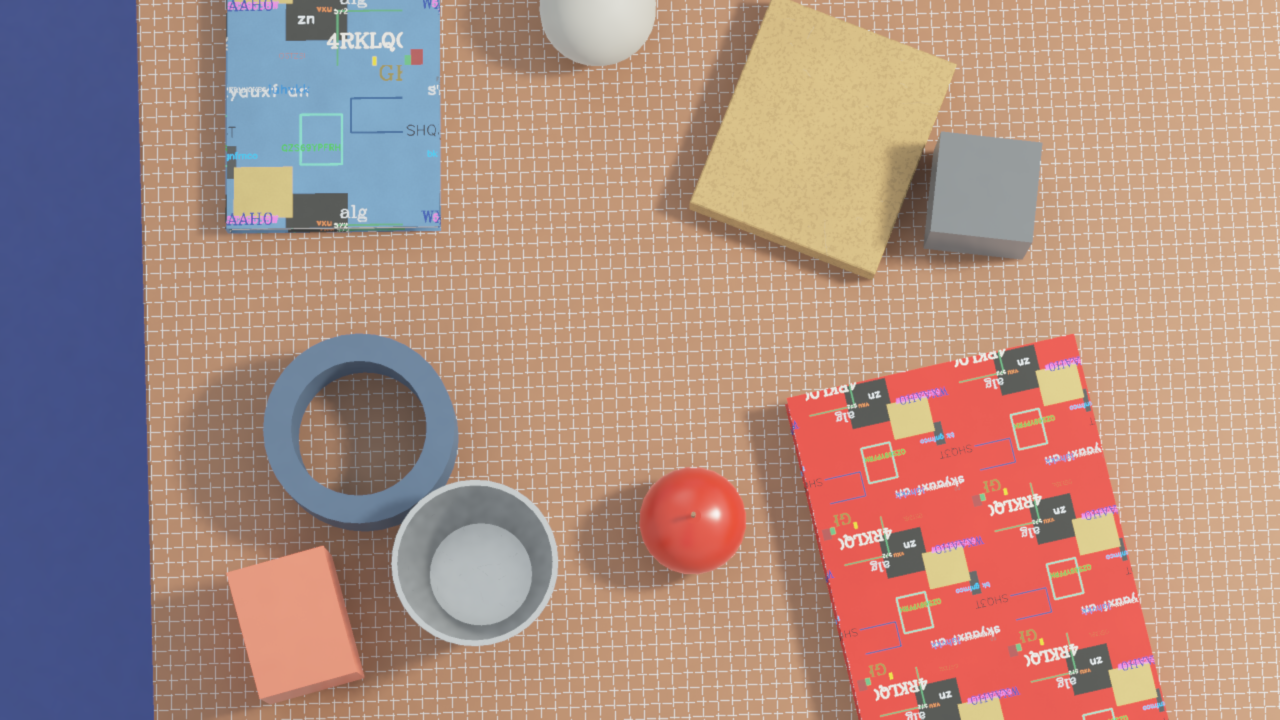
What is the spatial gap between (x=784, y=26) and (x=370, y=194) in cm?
25.6

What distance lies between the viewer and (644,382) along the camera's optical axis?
2.18 m

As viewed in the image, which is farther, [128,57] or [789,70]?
[128,57]

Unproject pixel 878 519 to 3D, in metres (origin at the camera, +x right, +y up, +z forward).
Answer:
(0.134, -0.090, 2.136)

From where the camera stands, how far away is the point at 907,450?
2141 millimetres

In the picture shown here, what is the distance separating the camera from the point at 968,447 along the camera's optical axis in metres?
2.14

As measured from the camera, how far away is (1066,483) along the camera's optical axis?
2139 millimetres

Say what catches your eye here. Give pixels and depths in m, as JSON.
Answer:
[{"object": "cup", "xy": [474, 562], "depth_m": 2.157}]

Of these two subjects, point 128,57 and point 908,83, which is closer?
point 908,83

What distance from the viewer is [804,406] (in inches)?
84.45

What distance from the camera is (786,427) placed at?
2.17 m

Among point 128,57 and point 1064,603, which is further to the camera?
point 128,57

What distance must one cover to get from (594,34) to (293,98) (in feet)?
0.59

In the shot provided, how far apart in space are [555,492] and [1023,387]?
27.3 cm

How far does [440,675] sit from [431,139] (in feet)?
1.01

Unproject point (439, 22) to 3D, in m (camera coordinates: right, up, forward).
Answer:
(-0.116, 0.196, 2.205)

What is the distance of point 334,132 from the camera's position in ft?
7.15

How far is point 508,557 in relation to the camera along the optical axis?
2158 mm
